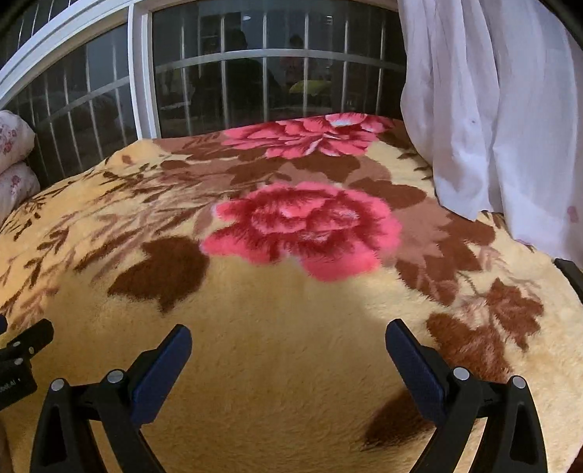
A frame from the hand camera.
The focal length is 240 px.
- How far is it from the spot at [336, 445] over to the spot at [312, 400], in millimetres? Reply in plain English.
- The distance is about 29 mm.
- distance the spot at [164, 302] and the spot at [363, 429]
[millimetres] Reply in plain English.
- Roughly 169 mm in a straight line.
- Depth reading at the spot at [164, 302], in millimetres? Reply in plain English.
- The camera is 172 mm from the spot at [164, 302].
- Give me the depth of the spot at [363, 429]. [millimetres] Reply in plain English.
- Maybe 83 mm.
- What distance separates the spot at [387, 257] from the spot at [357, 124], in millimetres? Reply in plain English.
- It comes to 409 mm.
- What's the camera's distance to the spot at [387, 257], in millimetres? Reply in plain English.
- Estimated at 213 mm.
